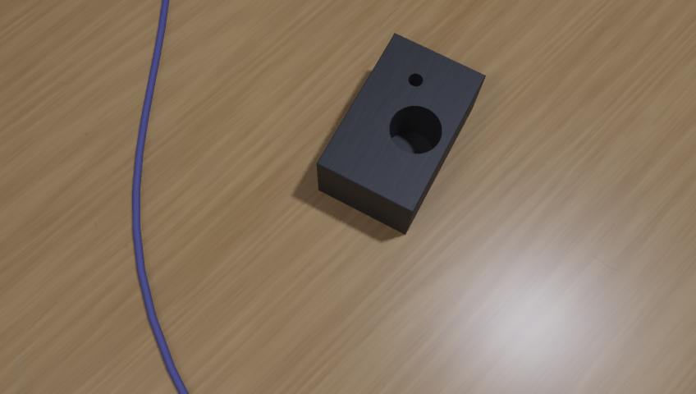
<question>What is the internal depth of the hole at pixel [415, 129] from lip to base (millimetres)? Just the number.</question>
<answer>35</answer>
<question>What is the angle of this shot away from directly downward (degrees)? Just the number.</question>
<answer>19</answer>
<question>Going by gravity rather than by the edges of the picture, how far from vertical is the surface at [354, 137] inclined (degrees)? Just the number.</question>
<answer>90</answer>
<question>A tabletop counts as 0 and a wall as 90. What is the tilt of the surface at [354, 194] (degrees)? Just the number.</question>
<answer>90</answer>
